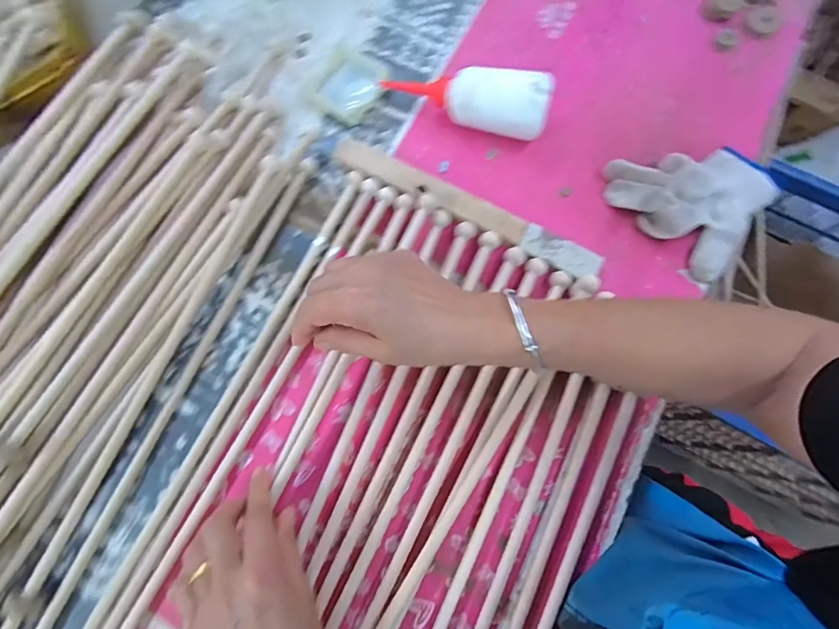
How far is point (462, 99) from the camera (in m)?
0.440
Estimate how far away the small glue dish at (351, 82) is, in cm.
49.5
